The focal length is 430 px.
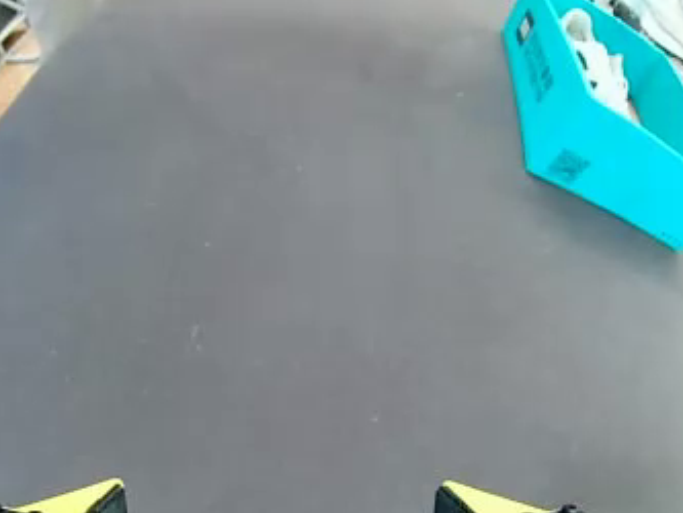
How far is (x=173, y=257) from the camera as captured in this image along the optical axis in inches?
13.89

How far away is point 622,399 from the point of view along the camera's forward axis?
1.245ft

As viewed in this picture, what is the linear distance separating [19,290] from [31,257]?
34mm

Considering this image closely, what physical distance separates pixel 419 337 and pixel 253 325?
0.14 m

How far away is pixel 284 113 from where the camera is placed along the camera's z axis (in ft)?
1.49

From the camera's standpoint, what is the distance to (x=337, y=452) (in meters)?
0.30

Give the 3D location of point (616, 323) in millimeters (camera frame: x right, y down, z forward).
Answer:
(319, 60, 421)

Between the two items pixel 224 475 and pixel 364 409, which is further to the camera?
pixel 364 409

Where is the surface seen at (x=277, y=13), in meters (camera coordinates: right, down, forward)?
(-0.079, -0.362, 0.560)

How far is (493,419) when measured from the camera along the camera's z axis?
34.1 centimetres

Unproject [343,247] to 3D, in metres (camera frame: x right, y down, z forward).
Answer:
(0.002, -0.008, 0.388)

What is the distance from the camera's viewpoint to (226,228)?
0.38m

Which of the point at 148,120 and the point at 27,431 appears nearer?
the point at 27,431

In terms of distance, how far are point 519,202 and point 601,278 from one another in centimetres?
13.3

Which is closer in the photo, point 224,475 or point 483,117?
point 224,475

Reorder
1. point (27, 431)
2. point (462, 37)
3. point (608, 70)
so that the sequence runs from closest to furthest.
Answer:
1. point (27, 431)
2. point (608, 70)
3. point (462, 37)

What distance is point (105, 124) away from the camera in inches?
16.24

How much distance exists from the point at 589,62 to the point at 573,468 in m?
0.53

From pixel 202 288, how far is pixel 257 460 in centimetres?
14.8

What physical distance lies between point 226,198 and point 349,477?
0.27 m

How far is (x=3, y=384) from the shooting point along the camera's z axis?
26.9cm

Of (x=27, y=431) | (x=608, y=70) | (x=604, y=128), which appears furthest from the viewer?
(x=608, y=70)

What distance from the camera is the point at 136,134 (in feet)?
1.35
